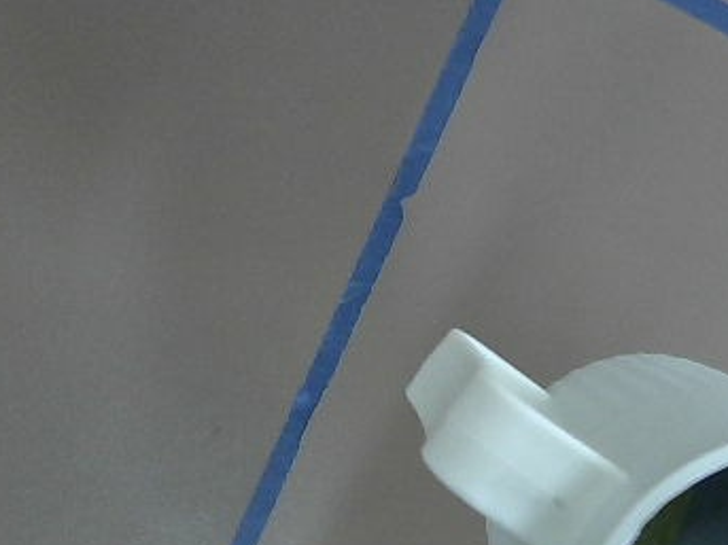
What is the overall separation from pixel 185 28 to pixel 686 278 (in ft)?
0.715

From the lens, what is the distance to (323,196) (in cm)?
33.2

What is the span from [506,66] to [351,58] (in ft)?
0.177

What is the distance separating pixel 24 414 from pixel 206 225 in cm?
8.6

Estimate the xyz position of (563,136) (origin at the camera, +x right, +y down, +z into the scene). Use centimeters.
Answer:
(7.1, -4.9, 34.9)

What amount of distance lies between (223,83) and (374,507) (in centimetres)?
17.8

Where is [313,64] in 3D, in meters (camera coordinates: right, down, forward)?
(-0.015, -0.065, 0.314)

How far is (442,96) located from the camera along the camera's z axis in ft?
1.082

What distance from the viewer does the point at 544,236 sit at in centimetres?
36.4

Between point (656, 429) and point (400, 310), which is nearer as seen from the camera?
point (656, 429)

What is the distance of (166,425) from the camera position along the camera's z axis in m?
0.350

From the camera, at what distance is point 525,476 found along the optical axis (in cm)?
16.1

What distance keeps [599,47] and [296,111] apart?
0.108 meters

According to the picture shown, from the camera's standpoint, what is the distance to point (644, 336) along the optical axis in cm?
39.8

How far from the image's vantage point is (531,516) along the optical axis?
16.2cm

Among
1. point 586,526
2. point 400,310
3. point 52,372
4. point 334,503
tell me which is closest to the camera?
point 586,526

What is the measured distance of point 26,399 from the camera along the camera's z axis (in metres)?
0.332

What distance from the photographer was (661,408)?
0.173 m

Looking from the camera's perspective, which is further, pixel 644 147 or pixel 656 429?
pixel 644 147

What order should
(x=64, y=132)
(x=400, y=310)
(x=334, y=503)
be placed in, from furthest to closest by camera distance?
1. (x=334, y=503)
2. (x=400, y=310)
3. (x=64, y=132)

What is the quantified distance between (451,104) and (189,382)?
0.425 ft

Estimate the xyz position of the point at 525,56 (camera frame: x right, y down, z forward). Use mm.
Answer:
(55, -73, 333)

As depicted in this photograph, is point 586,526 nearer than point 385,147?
Yes
